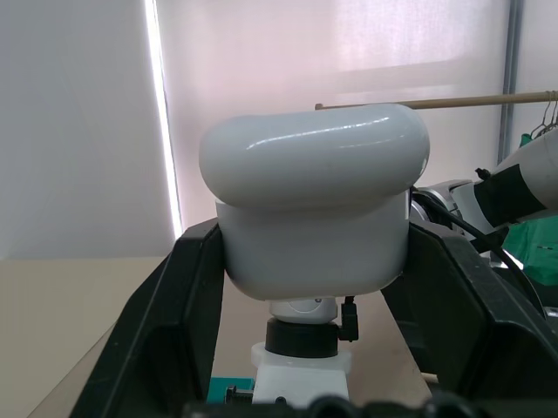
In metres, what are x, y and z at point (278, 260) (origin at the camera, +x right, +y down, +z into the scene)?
(0.000, 0.013, 0.088)

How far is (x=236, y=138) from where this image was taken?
0.073m

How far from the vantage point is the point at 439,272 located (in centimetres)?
7.2

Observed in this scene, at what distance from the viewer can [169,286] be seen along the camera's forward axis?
2.58 inches

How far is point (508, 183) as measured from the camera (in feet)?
0.973

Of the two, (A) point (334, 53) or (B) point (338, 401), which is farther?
(A) point (334, 53)

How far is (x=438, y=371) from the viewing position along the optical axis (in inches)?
2.82

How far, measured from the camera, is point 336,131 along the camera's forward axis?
7.2 cm

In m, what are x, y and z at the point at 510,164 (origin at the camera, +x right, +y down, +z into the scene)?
(0.207, -0.041, 0.302)

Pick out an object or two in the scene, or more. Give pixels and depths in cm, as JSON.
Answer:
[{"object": "white case", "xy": [315, 210], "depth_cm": 8.2}]

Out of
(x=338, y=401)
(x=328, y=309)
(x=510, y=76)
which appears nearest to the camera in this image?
(x=338, y=401)

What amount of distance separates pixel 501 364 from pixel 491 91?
3.718ft

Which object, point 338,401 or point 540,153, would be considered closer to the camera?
point 338,401

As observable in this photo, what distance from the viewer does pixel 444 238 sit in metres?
0.076

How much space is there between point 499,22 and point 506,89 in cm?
18.3

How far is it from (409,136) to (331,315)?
0.218 metres

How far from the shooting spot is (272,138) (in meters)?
0.072
